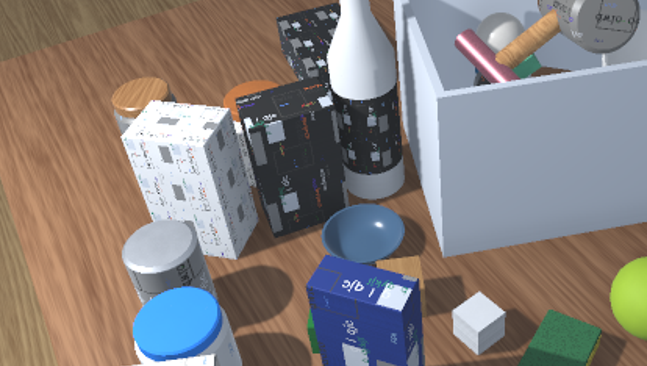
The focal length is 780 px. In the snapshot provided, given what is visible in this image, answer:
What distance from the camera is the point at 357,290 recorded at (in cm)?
62.2

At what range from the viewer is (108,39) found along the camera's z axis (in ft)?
4.431

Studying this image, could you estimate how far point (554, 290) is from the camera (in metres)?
0.814

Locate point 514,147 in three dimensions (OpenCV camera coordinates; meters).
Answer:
(0.196, -0.036, 0.779)

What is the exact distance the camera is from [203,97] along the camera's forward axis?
1182 mm

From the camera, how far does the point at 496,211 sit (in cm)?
83.5

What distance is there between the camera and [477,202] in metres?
0.823

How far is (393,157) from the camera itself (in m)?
0.931

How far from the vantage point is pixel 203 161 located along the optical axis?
82.1 cm

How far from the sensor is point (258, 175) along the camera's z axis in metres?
0.881
